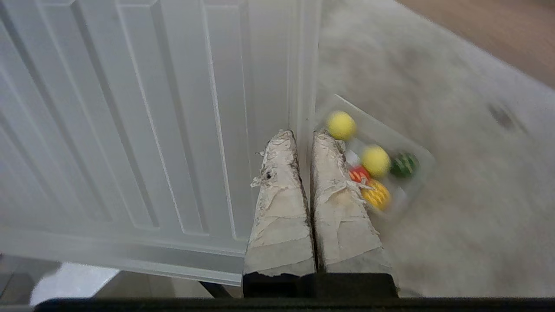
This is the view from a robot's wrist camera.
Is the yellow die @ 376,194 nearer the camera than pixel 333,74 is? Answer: yes
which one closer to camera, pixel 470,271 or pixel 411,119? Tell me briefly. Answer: That would be pixel 470,271.
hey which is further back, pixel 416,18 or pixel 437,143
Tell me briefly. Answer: The more distant is pixel 416,18.
